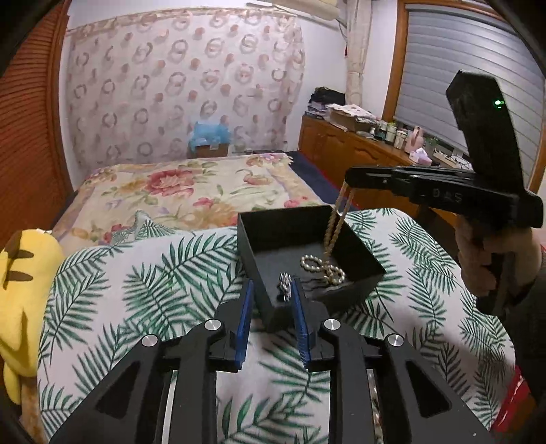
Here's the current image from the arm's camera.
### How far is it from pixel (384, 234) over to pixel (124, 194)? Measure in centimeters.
~106.6 cm

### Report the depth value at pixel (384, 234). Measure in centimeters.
~34.4 cm

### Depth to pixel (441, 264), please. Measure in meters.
~0.297 m

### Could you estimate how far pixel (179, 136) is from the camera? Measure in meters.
~1.665 m

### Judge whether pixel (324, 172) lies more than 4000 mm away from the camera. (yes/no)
no

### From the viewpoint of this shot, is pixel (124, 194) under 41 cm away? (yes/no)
no

